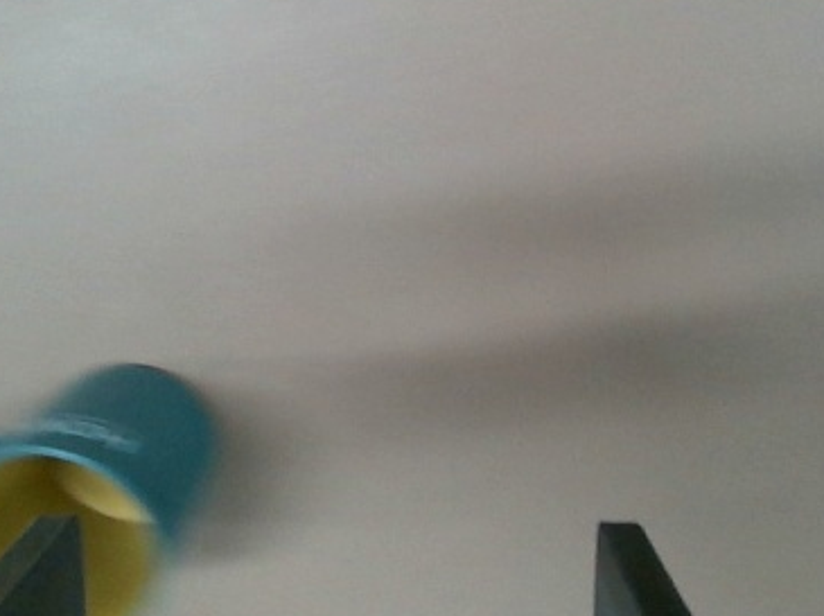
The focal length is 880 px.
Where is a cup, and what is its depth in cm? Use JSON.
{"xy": [68, 497], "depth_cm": 36.4}
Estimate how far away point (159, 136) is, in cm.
37.1
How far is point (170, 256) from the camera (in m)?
0.379
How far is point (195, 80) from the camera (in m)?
0.367
